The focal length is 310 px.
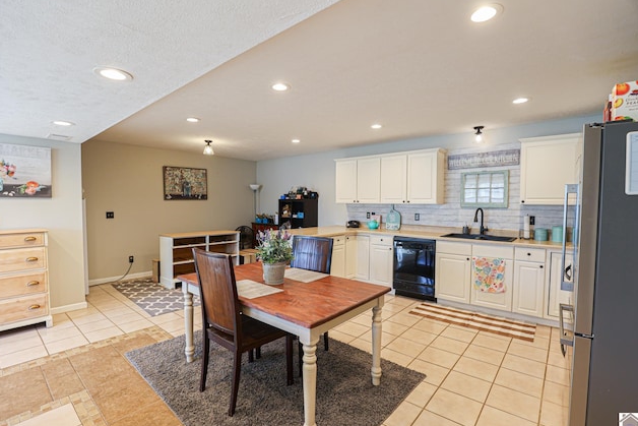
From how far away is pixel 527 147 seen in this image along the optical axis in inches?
144

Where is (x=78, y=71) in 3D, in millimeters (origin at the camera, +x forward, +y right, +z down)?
(1778, -1385, -813)

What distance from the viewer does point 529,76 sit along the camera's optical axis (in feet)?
7.91

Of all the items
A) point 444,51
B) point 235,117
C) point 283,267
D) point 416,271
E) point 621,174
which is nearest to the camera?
point 621,174

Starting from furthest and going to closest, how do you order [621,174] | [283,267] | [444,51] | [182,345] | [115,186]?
[115,186], [182,345], [283,267], [444,51], [621,174]

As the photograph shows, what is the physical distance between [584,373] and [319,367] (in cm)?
174

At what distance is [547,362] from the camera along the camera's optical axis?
2.69 metres

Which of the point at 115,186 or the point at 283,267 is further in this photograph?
the point at 115,186

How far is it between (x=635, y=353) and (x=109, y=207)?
6.11 meters

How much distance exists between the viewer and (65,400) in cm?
214

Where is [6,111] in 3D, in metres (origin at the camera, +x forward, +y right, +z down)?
(2.48, -2.52, -0.82)

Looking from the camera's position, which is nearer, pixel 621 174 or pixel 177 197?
pixel 621 174

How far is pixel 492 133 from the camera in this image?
419 centimetres

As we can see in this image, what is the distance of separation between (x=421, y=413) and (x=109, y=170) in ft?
17.9

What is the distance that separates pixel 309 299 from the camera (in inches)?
80.3

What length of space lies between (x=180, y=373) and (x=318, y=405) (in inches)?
46.0

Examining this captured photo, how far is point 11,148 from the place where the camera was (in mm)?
3308

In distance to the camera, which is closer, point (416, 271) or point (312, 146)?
point (416, 271)

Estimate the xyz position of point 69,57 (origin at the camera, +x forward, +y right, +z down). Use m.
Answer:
(1.60, -1.29, -0.80)

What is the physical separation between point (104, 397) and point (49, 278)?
7.11 feet

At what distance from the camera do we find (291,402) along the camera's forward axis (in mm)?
2121

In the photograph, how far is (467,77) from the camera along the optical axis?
2.43 meters

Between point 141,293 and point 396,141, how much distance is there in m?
4.56
